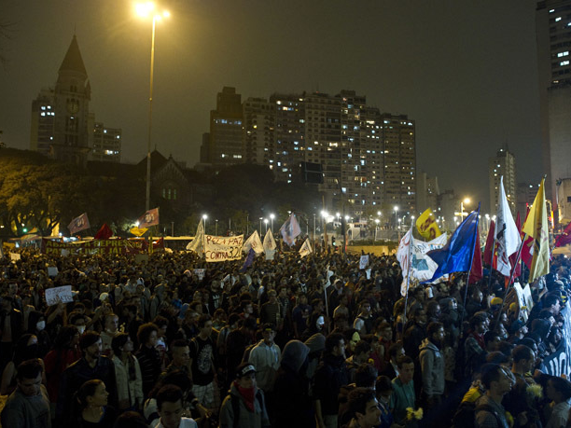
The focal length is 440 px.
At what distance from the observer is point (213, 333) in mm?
7422

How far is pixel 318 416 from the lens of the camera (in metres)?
4.85

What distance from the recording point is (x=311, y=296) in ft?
37.6

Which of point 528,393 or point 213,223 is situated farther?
point 213,223

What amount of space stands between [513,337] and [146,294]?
8.58 m

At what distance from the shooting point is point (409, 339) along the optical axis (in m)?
7.17

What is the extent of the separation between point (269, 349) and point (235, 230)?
66079 mm

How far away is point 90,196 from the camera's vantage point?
4796 centimetres

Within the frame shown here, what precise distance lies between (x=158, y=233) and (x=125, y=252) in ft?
94.5

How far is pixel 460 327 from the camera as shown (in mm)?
8476

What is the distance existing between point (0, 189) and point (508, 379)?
167 feet

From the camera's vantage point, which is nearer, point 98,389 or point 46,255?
point 98,389

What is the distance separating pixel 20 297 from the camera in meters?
10.6

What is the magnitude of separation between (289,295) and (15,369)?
7049 millimetres

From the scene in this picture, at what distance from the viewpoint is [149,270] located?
1764 cm

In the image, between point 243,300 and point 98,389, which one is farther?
point 243,300

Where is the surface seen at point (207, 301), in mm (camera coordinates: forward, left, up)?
(10699, 1880, -2119)

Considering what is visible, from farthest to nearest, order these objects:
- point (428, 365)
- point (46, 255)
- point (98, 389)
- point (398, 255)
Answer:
point (46, 255) → point (398, 255) → point (428, 365) → point (98, 389)

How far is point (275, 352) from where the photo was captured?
622cm

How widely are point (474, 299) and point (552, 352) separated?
13.8 feet

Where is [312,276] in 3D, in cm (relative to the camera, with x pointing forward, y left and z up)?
(1550, -94, -220)

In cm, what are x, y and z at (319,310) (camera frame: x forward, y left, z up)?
(888, -69, -194)

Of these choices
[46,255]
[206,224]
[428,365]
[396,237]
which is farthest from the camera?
[206,224]
